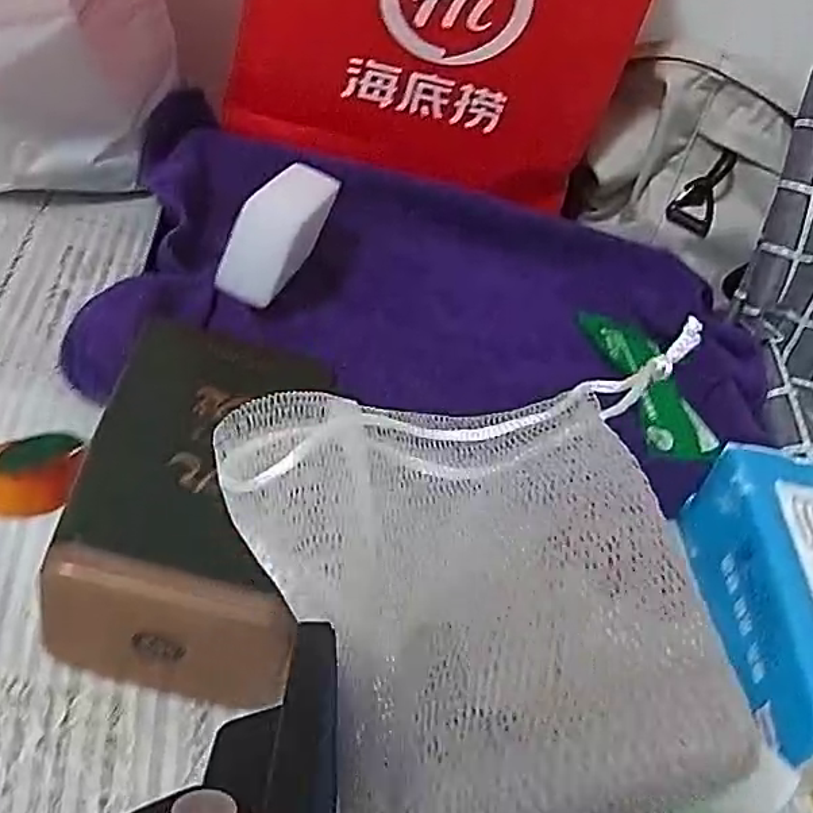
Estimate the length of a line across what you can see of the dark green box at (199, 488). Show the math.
True size ≈ 13.0 cm
Edges: (146, 687), (239, 342)
Size in the image = √((239 − 146)² + (687 − 342)²) = 357 px
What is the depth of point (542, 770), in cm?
7.6
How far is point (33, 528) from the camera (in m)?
0.302
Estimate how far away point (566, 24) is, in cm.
42.8
